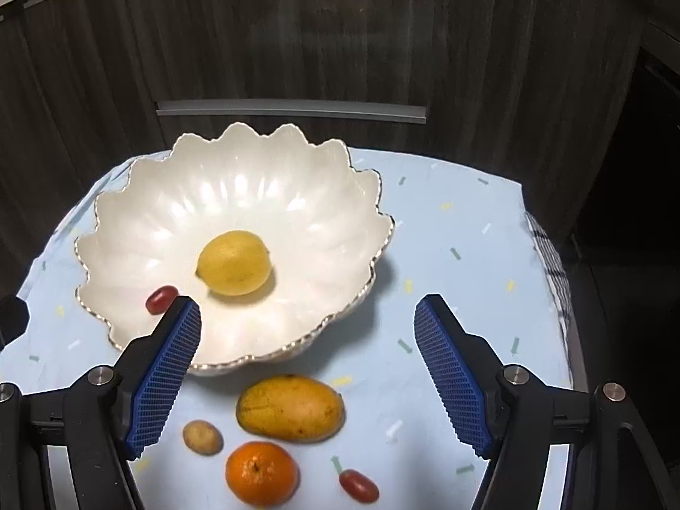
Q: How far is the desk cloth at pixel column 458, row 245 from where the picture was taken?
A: 34.8 centimetres
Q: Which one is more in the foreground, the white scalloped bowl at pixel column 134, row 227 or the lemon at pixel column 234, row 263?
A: the lemon
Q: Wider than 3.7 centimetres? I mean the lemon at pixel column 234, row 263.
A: yes
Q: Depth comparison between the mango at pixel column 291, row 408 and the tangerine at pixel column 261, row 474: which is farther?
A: the mango
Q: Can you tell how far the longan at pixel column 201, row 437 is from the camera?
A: 21.1 centimetres
